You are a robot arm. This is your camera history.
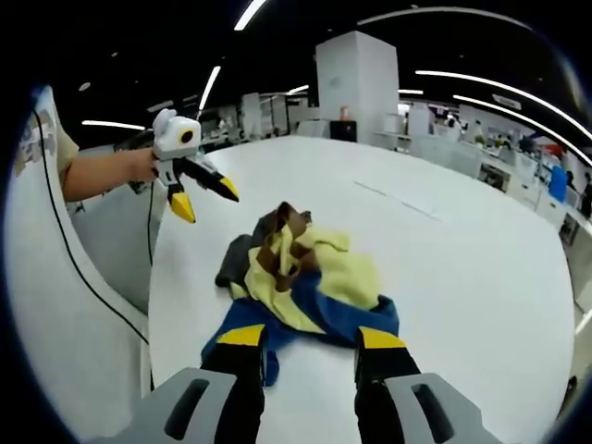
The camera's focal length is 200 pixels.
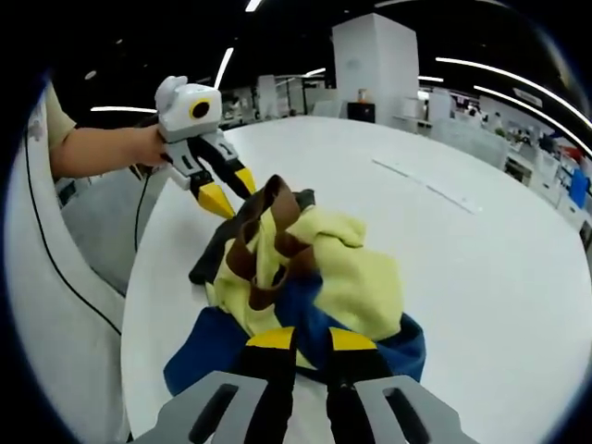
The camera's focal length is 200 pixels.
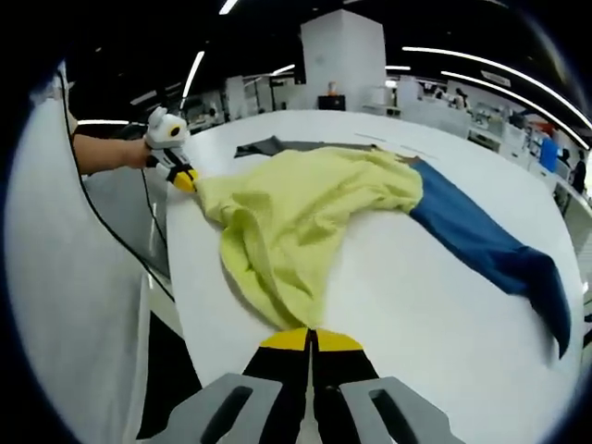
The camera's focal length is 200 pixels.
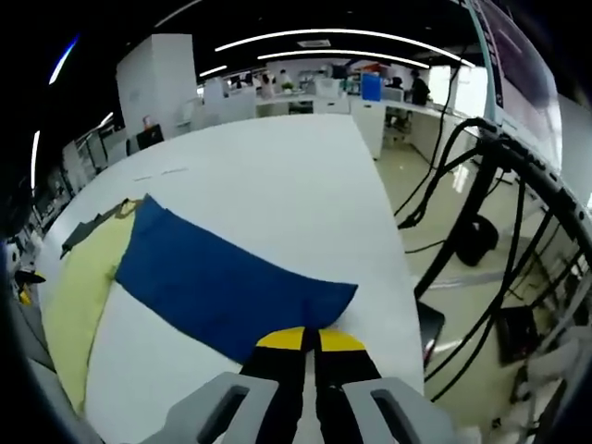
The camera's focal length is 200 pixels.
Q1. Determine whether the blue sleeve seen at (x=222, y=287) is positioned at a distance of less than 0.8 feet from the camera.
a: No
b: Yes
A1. b

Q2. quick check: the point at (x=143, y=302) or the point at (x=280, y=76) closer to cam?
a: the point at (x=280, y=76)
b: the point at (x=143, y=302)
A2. b

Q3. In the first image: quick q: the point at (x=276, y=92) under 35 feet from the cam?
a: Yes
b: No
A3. a

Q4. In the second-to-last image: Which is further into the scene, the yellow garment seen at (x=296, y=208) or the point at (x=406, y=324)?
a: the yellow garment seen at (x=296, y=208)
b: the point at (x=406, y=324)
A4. a

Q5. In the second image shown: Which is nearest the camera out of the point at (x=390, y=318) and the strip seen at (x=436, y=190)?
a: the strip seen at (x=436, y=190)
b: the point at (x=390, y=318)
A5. b

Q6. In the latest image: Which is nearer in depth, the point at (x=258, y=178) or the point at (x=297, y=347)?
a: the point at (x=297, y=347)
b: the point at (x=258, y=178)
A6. a

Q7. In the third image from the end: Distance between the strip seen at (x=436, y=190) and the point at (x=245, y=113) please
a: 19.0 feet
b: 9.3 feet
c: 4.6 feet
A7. a

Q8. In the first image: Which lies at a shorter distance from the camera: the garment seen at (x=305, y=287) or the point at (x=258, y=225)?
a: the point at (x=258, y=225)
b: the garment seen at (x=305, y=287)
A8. b

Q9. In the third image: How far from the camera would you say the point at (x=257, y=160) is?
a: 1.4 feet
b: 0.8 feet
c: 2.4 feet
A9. a

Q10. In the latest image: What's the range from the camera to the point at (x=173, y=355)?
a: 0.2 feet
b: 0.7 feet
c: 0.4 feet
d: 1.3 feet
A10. c

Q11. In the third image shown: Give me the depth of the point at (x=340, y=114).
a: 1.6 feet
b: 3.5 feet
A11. b

